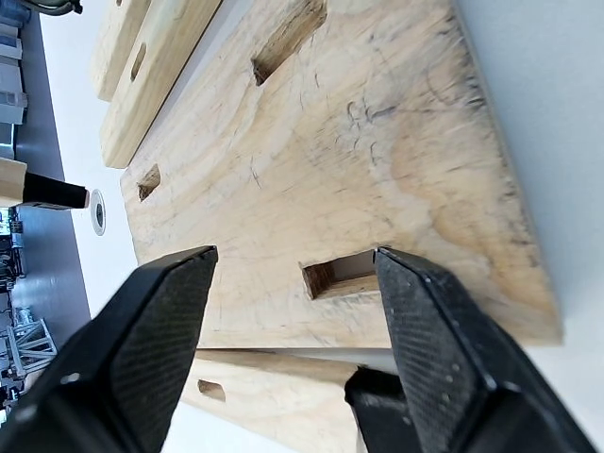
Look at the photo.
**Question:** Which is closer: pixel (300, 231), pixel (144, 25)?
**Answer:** pixel (300, 231)

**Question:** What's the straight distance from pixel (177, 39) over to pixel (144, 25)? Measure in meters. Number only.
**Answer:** 0.032

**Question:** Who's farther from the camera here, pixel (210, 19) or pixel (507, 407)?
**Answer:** pixel (210, 19)

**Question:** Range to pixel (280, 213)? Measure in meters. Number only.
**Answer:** 0.121

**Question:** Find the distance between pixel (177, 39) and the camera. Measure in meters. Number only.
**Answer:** 0.147

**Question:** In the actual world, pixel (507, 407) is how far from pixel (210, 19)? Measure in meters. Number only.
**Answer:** 0.203

